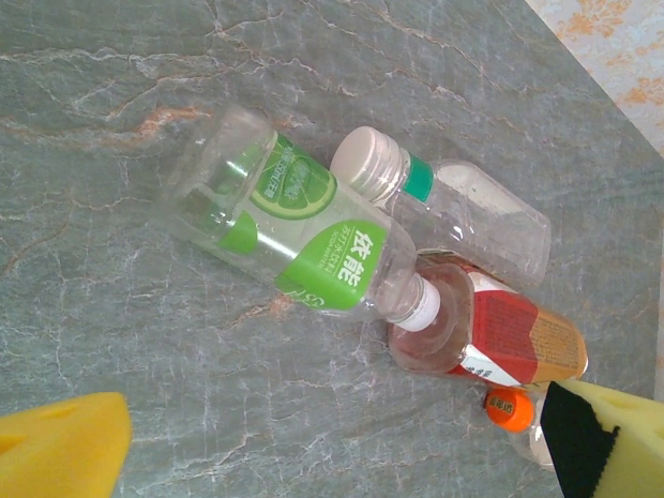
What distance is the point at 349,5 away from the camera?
10.88 inches

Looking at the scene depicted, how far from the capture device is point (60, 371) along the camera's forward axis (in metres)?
0.17

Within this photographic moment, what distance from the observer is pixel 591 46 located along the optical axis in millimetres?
445

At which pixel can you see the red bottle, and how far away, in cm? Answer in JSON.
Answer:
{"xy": [496, 337], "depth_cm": 24.1}

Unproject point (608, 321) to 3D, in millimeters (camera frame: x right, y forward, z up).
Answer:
(313, 474, -82)

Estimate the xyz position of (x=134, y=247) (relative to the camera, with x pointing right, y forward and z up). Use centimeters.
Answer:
(-9.2, 19.4, 0.0)

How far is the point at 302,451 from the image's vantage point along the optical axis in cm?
24.0

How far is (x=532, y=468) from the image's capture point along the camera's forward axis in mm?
373

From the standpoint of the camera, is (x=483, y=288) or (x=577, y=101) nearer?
(x=483, y=288)

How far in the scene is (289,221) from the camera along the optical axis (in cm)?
17.8

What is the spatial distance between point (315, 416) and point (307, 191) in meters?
0.14

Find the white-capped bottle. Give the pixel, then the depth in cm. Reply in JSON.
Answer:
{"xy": [451, 198], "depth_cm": 24.5}

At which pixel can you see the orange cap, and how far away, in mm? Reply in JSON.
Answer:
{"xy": [507, 409], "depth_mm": 314}

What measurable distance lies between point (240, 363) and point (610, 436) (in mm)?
180

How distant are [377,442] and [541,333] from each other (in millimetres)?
127

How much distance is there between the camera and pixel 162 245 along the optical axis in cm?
20.1

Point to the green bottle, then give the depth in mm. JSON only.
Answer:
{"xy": [281, 236], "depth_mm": 176}

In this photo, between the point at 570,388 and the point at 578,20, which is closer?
the point at 570,388

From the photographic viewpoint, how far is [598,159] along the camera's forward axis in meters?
0.48

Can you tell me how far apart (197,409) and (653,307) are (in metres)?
0.60

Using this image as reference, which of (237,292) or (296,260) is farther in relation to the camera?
(237,292)
